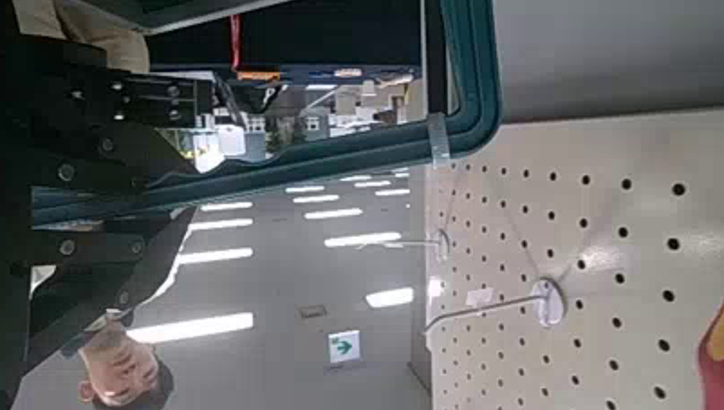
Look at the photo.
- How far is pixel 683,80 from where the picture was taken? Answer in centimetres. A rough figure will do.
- 22 cm
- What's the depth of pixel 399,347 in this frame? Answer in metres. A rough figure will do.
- 3.28 m
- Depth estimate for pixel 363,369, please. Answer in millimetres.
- 3093 mm
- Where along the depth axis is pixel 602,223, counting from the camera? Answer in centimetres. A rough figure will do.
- 25 cm
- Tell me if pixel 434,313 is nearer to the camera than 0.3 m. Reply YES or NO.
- NO
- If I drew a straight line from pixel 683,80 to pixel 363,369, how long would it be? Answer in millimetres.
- 3193 mm
